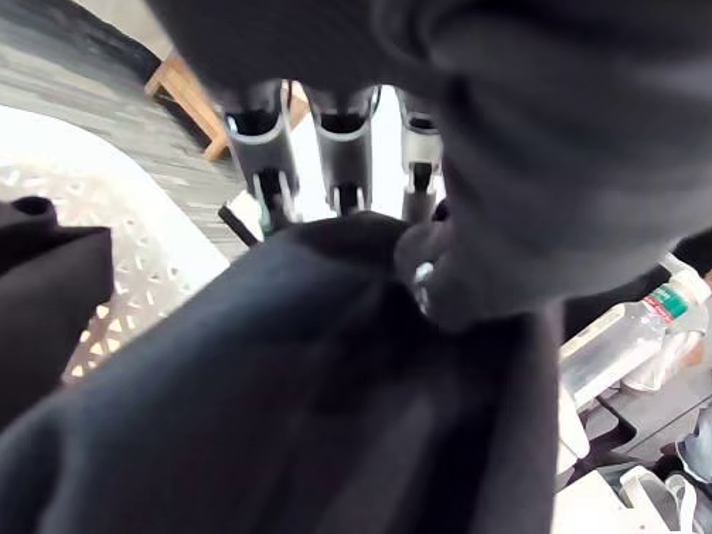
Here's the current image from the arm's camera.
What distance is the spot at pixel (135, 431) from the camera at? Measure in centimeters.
6.6cm
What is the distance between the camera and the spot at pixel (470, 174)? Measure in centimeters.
6.0cm
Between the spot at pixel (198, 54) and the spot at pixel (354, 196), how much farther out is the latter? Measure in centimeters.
4.4cm
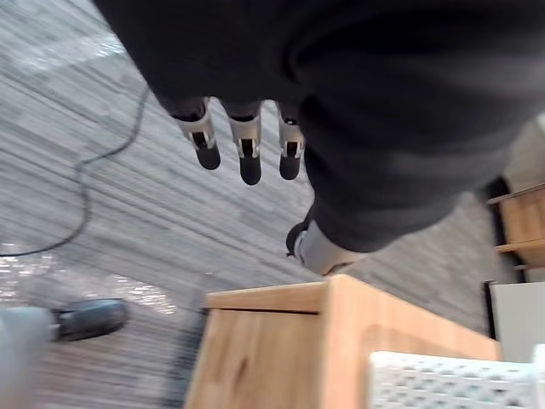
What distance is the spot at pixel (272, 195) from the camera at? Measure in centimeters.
80.9cm
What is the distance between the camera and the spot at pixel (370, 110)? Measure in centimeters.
5.4cm
